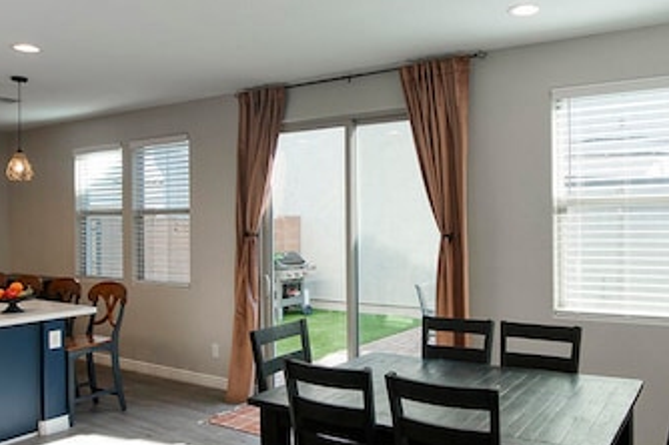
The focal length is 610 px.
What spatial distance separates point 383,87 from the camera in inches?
182

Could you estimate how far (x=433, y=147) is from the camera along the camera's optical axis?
4.22 metres

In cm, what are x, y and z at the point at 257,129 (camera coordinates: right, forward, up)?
(-63, 533, 80)

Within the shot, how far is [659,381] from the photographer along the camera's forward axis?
11.2 feet

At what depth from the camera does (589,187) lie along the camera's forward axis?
366 cm

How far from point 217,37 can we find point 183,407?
3027 millimetres

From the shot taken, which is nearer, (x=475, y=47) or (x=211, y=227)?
(x=475, y=47)

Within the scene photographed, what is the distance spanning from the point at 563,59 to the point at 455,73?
2.40ft

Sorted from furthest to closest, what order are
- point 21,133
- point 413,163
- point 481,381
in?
point 21,133 > point 413,163 > point 481,381

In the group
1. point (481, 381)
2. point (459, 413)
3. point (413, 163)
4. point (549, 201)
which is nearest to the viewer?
point (459, 413)

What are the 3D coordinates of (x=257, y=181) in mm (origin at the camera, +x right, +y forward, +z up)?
(-631, 5335, 356)

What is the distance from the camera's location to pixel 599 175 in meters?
3.62

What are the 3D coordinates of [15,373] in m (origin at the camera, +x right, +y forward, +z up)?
(-2.20, 4.62, -1.05)

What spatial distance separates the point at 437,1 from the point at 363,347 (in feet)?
9.15

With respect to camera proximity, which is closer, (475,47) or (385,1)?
(385,1)

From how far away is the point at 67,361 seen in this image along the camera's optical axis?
4885 millimetres

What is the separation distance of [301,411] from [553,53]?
8.97 feet

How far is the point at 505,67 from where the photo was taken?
3.97 metres

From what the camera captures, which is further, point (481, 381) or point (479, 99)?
point (479, 99)

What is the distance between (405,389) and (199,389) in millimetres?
4073

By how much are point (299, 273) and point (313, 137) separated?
1.17 metres

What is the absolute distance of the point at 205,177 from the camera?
5911 mm

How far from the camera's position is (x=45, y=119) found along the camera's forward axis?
282 inches
